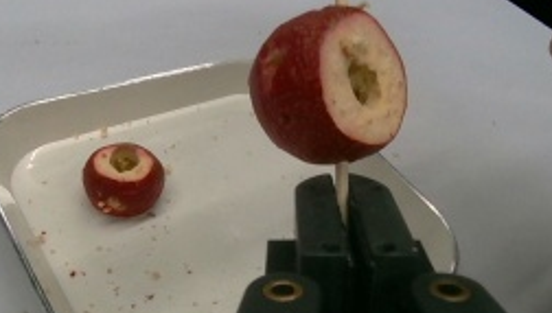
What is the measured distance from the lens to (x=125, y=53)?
26.2 cm

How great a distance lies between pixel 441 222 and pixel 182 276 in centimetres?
10.9

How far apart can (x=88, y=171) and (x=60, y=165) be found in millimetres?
28

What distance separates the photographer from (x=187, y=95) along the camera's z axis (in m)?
0.235

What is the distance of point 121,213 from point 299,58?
0.411ft

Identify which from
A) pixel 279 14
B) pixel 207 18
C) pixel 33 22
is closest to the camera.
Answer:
pixel 33 22

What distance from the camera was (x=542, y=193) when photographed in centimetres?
26.2

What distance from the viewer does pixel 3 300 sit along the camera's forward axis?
0.153 meters

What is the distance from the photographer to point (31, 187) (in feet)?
0.603

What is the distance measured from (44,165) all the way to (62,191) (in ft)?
0.052

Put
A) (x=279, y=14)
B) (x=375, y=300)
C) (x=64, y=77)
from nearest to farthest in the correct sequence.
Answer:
(x=375, y=300) < (x=64, y=77) < (x=279, y=14)

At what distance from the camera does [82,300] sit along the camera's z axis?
0.512 feet

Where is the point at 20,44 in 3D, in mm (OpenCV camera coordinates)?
(-128, -56, 246)

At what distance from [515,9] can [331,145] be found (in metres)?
0.462

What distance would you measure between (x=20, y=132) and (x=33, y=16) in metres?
0.105

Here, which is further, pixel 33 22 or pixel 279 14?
pixel 279 14

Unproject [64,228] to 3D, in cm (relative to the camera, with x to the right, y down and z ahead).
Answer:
(-7.7, 2.7, 17.4)

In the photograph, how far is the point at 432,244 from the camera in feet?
0.658

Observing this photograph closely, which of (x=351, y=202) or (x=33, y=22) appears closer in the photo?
(x=351, y=202)

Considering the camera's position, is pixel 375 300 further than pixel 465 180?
No

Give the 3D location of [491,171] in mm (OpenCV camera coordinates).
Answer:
(123, 9, 266)

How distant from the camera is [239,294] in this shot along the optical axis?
0.171 m

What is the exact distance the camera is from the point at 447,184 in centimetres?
24.9
